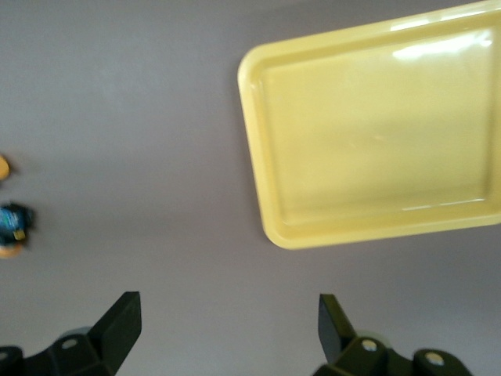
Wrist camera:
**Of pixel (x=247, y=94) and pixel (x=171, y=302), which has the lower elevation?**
It's pixel (x=171, y=302).

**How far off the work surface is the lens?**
It's 40.9cm up.

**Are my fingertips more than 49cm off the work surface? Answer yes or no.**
No

